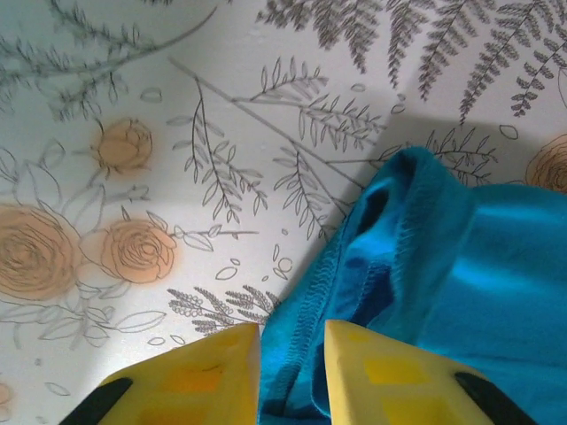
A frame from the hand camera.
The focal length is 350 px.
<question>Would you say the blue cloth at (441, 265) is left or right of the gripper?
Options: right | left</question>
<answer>right</answer>
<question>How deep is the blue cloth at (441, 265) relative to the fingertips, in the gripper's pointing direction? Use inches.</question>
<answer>0.7 in</answer>
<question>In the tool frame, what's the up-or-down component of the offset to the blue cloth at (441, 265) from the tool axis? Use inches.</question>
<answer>Up: 0.5 in</answer>
